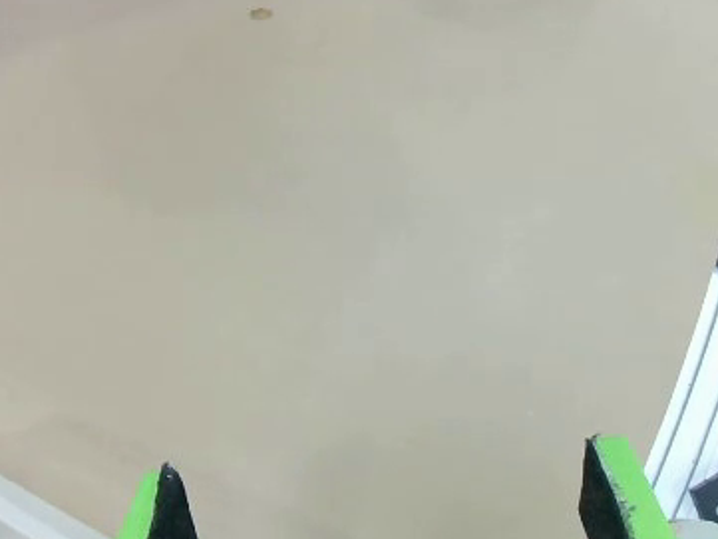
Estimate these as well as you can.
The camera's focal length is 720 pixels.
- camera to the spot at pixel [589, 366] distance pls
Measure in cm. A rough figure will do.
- Roughly 44 centimeters from the viewpoint.
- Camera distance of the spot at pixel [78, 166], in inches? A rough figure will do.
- Approximately 19 inches.
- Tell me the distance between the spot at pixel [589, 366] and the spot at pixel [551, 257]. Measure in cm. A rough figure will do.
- roughly 7 centimeters
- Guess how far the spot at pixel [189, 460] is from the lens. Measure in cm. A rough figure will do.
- Maybe 45 centimeters.
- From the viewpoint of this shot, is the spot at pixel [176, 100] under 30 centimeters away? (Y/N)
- N.
